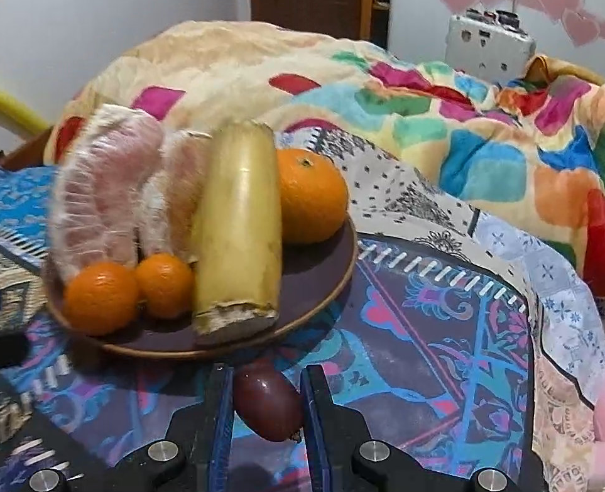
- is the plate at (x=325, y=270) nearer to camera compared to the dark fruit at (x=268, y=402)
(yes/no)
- No.
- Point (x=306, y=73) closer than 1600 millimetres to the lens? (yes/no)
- Yes.
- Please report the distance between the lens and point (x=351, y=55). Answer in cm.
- Roughly 80.9 centimetres.
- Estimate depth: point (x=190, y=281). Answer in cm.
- Roughly 18.1 centimetres.
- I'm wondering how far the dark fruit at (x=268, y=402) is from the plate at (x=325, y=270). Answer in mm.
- Roughly 116 millimetres.
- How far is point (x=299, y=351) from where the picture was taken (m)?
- Roughly 0.189 metres.
